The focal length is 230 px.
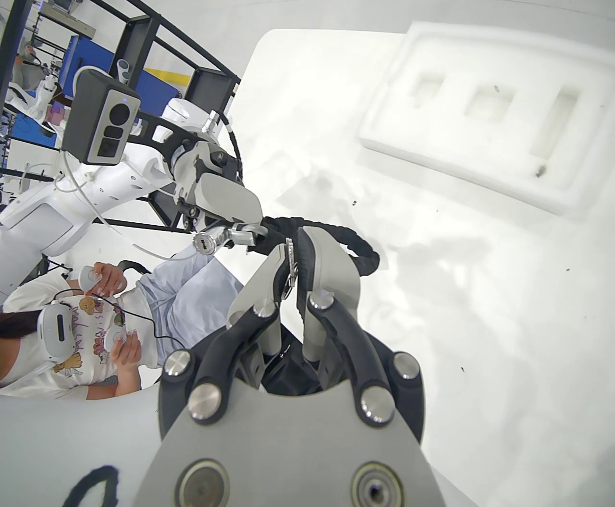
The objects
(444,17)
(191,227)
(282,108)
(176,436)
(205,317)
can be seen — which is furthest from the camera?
(444,17)

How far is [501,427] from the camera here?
0.918 feet

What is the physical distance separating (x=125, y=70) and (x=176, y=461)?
1184 millimetres

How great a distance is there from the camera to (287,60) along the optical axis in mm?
529

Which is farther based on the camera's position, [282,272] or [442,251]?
[442,251]

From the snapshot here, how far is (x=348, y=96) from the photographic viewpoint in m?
0.441

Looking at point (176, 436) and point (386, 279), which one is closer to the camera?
point (176, 436)

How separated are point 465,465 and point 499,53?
0.585 meters

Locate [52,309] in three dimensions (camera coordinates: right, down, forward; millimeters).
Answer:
(-670, 184, 571)

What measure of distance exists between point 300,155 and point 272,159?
0.078m

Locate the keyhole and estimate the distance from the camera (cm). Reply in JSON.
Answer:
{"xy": [203, 242], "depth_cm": 16.1}

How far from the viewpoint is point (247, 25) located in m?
1.587

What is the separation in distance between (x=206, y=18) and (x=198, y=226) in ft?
8.812

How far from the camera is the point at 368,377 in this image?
2.39 inches

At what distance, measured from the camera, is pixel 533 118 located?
26.6cm

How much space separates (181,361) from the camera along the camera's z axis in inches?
2.70

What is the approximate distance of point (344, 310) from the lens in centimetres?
8.2

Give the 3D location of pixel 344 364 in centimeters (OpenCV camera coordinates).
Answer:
(1.3, 3.7, 6.9)

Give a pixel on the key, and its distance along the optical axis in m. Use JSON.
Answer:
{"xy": [289, 268], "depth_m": 0.114}
